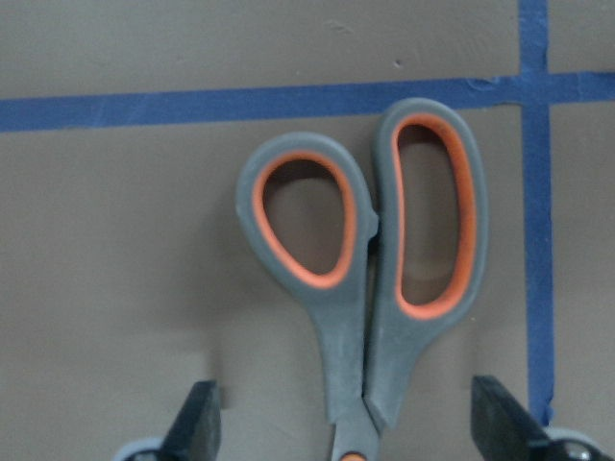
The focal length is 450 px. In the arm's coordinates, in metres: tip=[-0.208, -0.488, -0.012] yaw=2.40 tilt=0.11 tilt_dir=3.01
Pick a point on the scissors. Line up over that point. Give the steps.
Scissors: at (366, 383)
Where the gripper would land: (342, 392)
Offset right in the picture ≈ 0.006 m
Offset up in the picture ≈ 0.008 m
Picture right, in the arm's axes = (cos(yaw), sin(yaw)) = (cos(2.40), sin(2.40)) = (-0.737, 0.675)
Picture up, in the arm's axes = (-sin(yaw), cos(yaw)) = (-0.675, -0.737)
Move = offset right * picture right + offset up * picture up = 0.006 * (-0.737, 0.675) + 0.008 * (-0.675, -0.737) = (-0.010, -0.002) m
Target = tip + move = (-0.208, -0.488) + (-0.010, -0.002) = (-0.218, -0.490) m
Length of the move = sqrt((-0.010)^2 + (-0.002)^2) = 0.010 m
Lined up already (within 0.02 m)? 0.010 < 0.02, so yes
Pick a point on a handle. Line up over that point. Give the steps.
Handle: at (405, 327)
Where the gripper would land: (342, 392)
Offset right in the picture ≈ 0.018 m
Offset up in the picture ≈ 0.028 m
Picture right, in the arm's axes = (cos(yaw), sin(yaw)) = (cos(2.40), sin(2.40)) = (-0.737, 0.675)
Picture up, in the arm's axes = (-sin(yaw), cos(yaw)) = (-0.675, -0.737)
Move = offset right * picture right + offset up * picture up = 0.018 * (-0.737, 0.675) + 0.028 * (-0.675, -0.737) = (-0.032, -0.008) m
Target = tip + move = (-0.208, -0.488) + (-0.032, -0.008) = (-0.240, -0.496) m
Length of the move = sqrt((-0.032)^2 + (-0.008)^2) = 0.033 m
Lined up already (within 0.02 m)? 0.033 >= 0.02, so no
